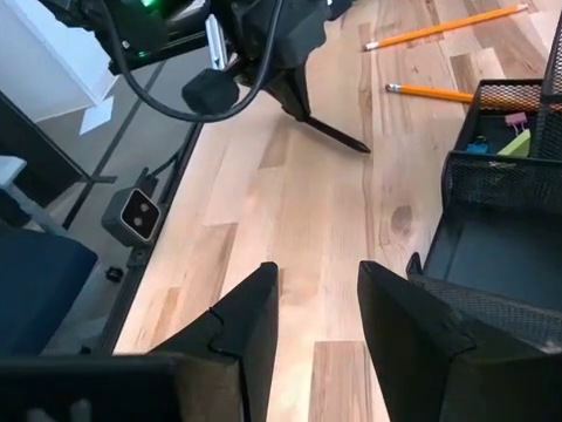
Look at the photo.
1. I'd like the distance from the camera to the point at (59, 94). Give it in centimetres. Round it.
281 centimetres from the camera.
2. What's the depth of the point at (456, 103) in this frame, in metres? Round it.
Looks like 0.37 metres.
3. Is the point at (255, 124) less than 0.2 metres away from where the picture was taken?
nope
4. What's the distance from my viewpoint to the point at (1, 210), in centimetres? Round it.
Roughly 142 centimetres.
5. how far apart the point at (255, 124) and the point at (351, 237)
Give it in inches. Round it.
roughly 9 inches
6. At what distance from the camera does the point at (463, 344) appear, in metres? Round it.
It's roughly 0.06 metres from the lens.
